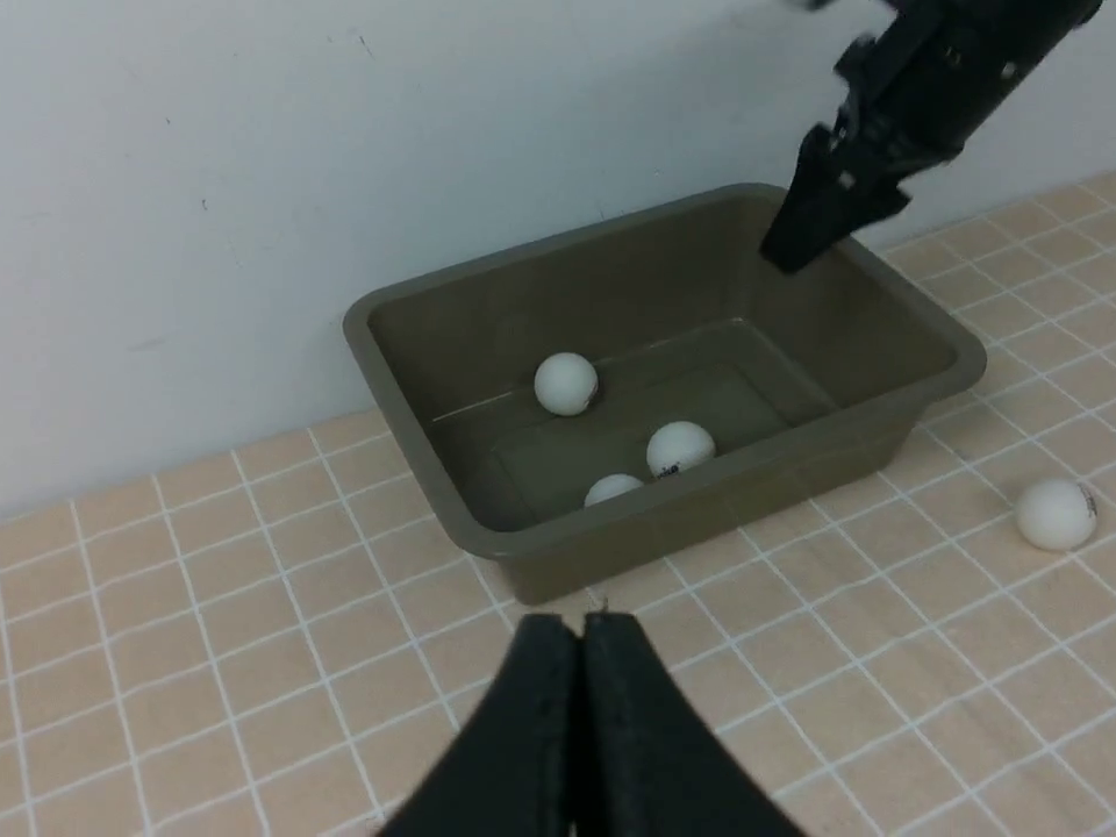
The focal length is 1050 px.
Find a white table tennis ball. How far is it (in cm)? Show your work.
Pixel: (1056, 513)
Edge pixels: (1056, 479), (1056, 550)
Size in pixels = 550 - 479 = 71 px
True size ≈ 3.8 cm
Depth = focal length × true size / size in pixels = 1050 × 3.8 / 71 = 56.2 cm
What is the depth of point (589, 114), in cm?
61.8
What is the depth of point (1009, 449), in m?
0.638
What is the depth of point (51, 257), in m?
0.542
